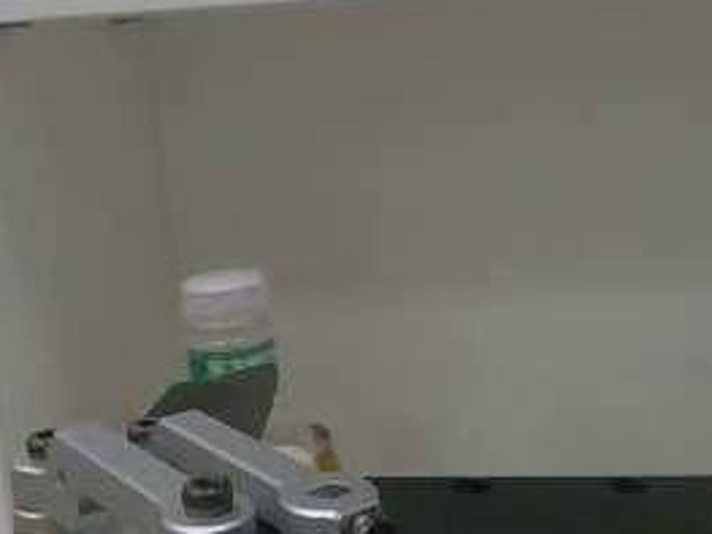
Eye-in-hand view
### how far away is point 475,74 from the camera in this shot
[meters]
0.662

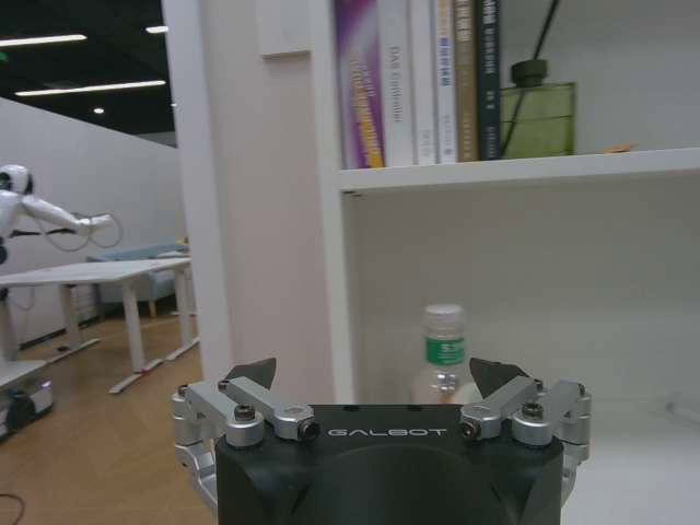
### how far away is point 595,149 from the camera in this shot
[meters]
0.597

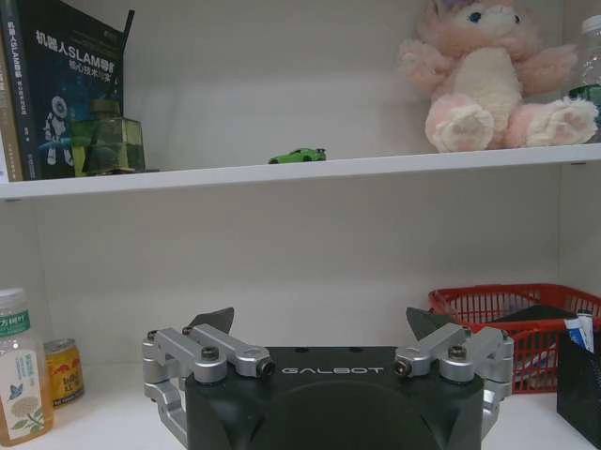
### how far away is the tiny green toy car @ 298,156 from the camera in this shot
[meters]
0.502

